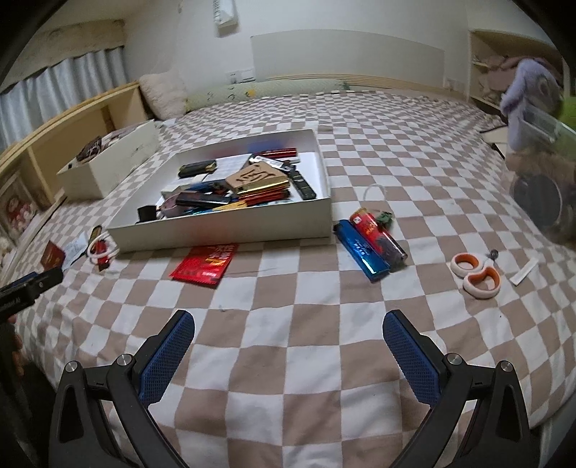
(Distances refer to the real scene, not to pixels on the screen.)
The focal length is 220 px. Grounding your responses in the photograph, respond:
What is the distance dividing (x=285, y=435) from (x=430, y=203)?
31.1 cm

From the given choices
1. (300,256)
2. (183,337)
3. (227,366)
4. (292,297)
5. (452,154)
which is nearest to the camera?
(183,337)

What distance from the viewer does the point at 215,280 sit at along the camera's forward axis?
0.672 ft

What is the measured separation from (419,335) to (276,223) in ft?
0.58

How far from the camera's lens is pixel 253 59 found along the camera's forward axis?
90.7cm

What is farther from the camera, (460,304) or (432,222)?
(432,222)

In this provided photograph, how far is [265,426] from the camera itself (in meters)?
0.11

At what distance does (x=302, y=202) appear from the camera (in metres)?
0.21

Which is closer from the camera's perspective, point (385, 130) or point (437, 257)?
point (437, 257)

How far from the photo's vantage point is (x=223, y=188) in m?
0.31

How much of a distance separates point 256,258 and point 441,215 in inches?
9.47

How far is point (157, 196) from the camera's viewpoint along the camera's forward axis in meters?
0.36

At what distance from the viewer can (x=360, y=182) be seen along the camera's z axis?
12.38 inches

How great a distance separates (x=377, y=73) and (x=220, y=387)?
4.804ft

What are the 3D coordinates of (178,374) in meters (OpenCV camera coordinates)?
(-0.088, 0.100, 0.138)

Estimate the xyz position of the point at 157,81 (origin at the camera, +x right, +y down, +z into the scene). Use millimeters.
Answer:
(-685, -857, 746)

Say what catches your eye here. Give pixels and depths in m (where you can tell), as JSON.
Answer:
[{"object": "blue lighter", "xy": [361, 248], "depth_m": 0.212}, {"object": "shallow white tray", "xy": [223, 228], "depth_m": 0.231}, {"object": "red lighter", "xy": [378, 233], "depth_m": 0.213}, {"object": "red packet", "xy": [205, 264], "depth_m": 0.223}, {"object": "white paper strip", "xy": [525, 271]}, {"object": "taller white box", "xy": [108, 165], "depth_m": 0.416}]

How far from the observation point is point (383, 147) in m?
0.41
